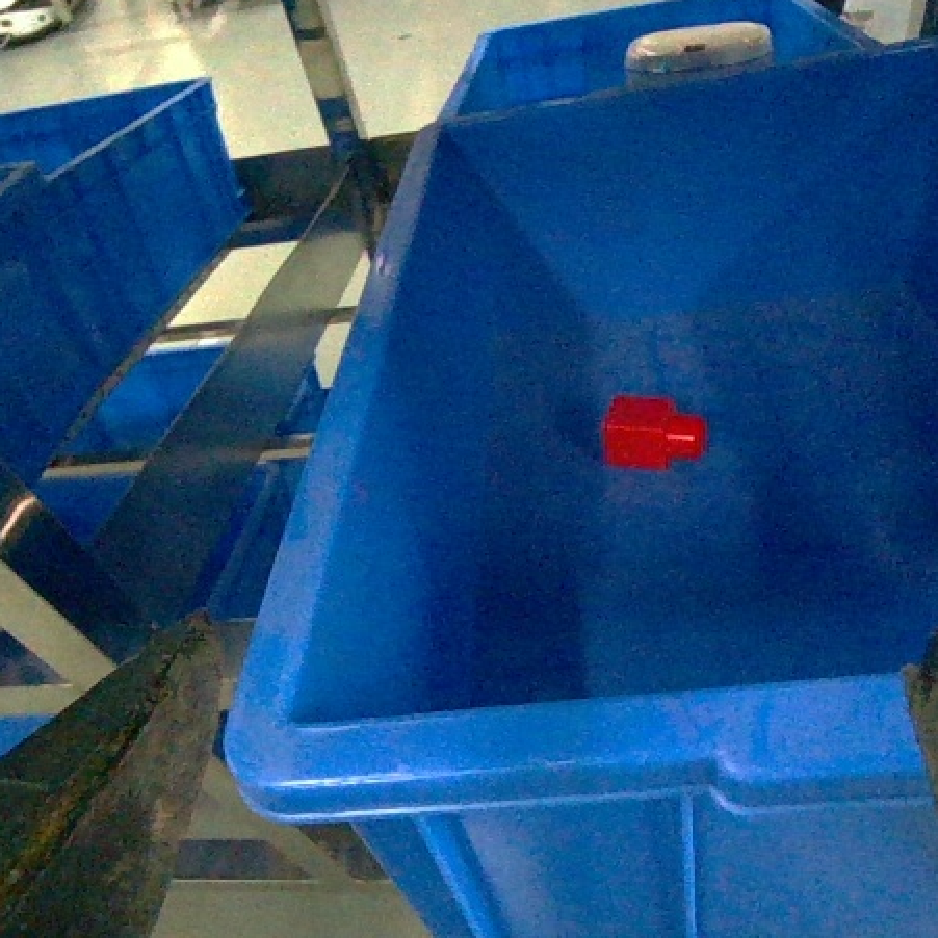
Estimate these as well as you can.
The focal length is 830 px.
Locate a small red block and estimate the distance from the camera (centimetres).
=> (654, 433), 49 cm
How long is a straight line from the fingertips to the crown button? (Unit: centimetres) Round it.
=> No crown button in view
